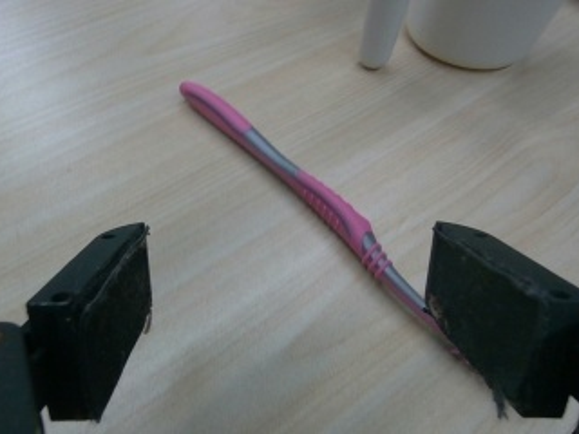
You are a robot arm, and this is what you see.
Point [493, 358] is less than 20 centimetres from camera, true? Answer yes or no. Yes
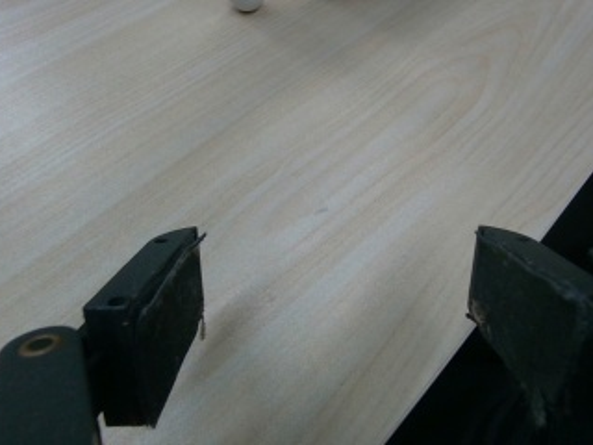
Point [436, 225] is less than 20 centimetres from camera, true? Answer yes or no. Yes
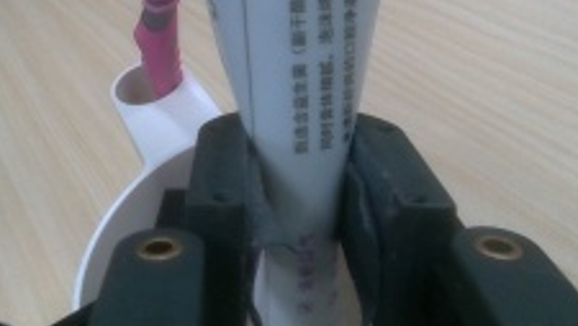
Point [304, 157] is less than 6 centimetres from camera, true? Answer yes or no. No
